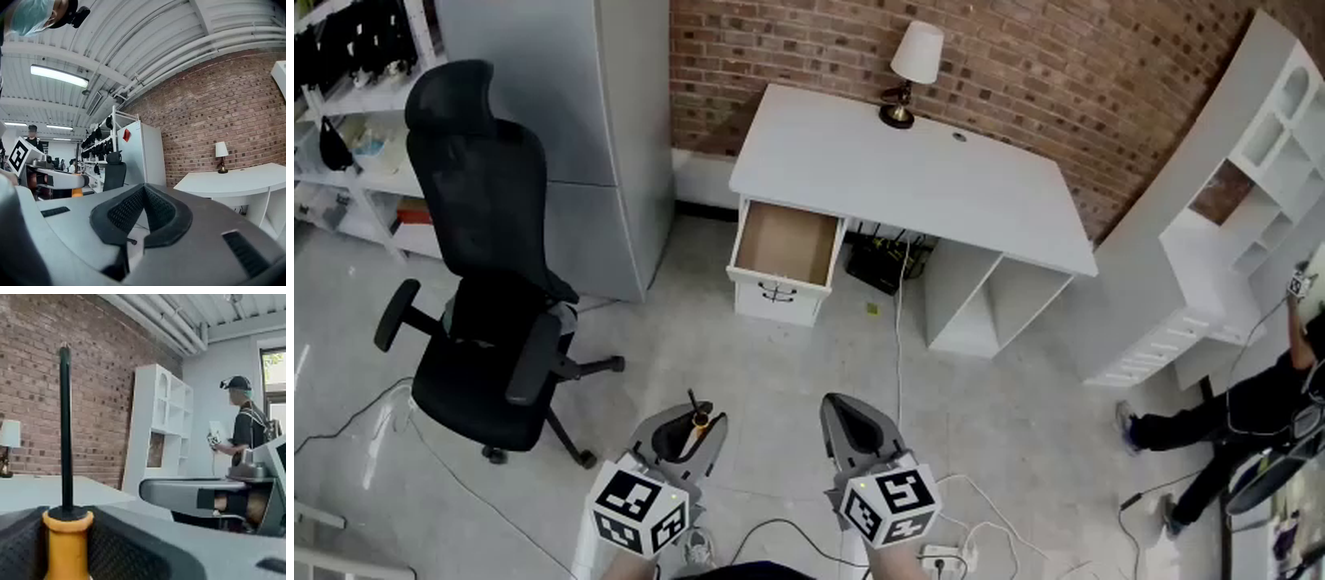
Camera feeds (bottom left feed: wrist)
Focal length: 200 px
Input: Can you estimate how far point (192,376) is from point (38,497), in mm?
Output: ~2953 millimetres
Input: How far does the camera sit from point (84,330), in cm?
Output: ~167.9 centimetres
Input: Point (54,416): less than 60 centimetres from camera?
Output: no
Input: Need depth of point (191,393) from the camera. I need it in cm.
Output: ~293.1 centimetres
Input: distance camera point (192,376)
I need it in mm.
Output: ~3251 millimetres
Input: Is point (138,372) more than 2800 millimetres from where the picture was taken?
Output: no
